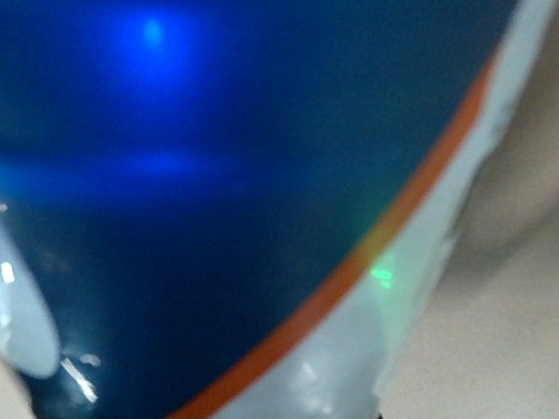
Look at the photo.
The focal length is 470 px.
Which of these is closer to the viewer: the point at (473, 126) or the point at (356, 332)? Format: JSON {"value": "point at (473, 126)"}
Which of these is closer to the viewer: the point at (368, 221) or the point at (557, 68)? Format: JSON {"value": "point at (557, 68)"}
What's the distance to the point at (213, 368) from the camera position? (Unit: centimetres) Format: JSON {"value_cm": 11}
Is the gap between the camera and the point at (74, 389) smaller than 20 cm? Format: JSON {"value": true}
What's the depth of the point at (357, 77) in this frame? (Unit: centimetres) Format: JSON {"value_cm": 10}
